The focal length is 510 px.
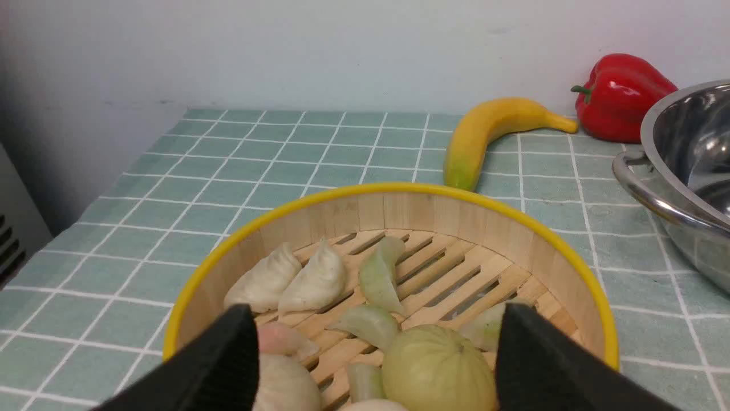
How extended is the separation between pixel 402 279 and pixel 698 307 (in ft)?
0.607

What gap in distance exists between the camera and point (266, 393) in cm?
20.6

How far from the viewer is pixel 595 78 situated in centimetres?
48.2

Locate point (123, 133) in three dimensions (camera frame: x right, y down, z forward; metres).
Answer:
(-0.314, -0.101, 0.666)

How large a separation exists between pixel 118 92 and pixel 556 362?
2.156 ft

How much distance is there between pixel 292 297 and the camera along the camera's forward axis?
1.010 ft

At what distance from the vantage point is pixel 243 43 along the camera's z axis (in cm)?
56.2

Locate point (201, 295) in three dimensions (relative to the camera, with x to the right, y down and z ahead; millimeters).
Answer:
(-92, 47, 288)

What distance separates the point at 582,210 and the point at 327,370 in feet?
0.829

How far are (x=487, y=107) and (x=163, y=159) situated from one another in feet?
1.059

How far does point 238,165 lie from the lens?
499 mm

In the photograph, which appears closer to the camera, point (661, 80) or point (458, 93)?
point (661, 80)

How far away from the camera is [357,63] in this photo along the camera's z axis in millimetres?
554

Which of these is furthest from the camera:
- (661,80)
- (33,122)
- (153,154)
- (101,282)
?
(33,122)

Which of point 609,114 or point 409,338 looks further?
point 609,114

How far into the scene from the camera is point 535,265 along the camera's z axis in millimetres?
305

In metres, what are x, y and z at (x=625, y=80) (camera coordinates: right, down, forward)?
(0.229, -0.117, 0.459)

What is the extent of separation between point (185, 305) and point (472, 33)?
38.7 centimetres

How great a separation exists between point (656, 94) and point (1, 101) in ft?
2.482

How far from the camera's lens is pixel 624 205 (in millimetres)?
411

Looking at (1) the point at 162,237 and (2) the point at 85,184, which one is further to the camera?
(2) the point at 85,184

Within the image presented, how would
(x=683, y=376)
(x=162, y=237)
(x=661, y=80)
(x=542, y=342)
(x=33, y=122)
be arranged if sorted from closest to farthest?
(x=542, y=342) < (x=683, y=376) < (x=162, y=237) < (x=661, y=80) < (x=33, y=122)

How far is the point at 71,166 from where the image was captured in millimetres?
717
